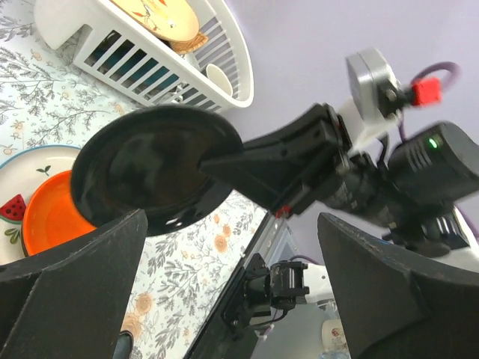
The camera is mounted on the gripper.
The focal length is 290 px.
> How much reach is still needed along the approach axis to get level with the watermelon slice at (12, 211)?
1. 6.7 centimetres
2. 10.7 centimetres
2. 10.7 centimetres
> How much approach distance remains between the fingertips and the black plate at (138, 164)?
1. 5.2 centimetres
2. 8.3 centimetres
2. 8.3 centimetres
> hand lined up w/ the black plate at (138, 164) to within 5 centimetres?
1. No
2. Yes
1. No
